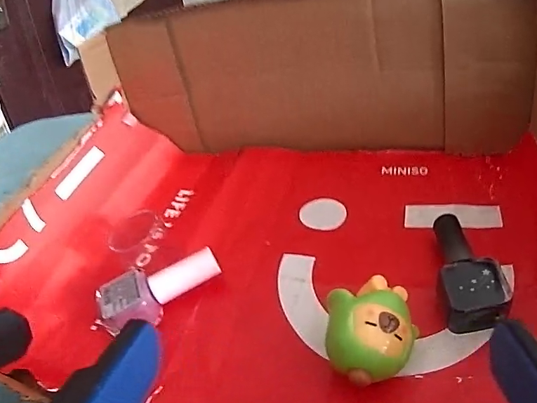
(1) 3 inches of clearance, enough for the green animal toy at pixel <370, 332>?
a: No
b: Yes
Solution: b
